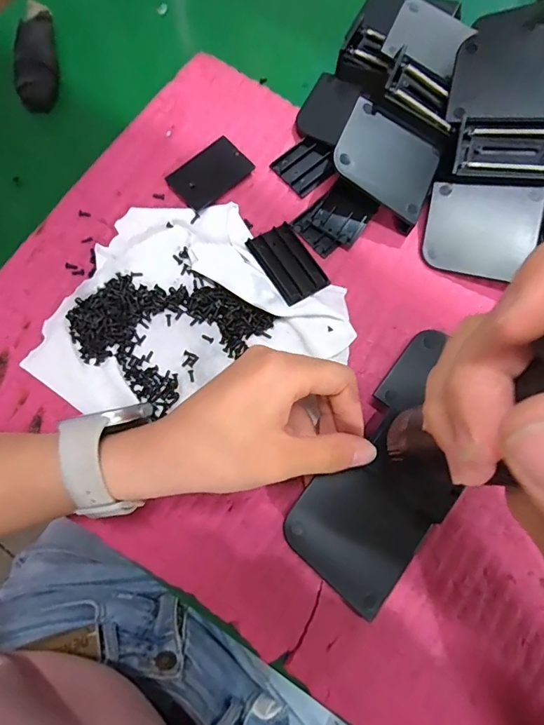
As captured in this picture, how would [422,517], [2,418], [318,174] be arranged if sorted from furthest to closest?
[318,174] → [2,418] → [422,517]

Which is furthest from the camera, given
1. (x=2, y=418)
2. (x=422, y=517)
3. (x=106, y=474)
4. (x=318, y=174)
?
(x=318, y=174)

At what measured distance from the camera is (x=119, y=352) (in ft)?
0.947

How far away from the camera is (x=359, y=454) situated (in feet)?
0.785

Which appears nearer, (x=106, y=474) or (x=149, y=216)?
(x=106, y=474)

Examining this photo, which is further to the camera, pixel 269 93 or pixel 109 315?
pixel 269 93

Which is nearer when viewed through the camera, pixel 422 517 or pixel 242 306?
pixel 422 517

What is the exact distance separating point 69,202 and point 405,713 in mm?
385

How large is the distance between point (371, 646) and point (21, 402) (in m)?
0.261

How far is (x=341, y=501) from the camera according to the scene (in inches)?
10.07

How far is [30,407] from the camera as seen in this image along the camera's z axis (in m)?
0.284

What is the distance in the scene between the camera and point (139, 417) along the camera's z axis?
23.7 centimetres

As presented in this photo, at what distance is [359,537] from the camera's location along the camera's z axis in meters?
0.252

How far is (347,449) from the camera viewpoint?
23.4cm

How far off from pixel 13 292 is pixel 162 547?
198 millimetres

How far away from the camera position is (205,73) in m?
0.341

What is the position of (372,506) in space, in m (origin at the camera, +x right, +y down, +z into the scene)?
(0.058, 0.083, 0.255)

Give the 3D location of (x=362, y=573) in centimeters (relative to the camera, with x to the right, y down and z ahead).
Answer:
(5.1, 11.8, 24.8)

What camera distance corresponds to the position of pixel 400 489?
0.841 feet

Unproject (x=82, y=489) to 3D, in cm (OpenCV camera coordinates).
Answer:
(-9.2, 6.2, 21.5)

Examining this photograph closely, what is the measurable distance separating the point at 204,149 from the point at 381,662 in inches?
13.85

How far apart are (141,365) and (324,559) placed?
0.162 meters

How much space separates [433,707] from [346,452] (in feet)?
0.505
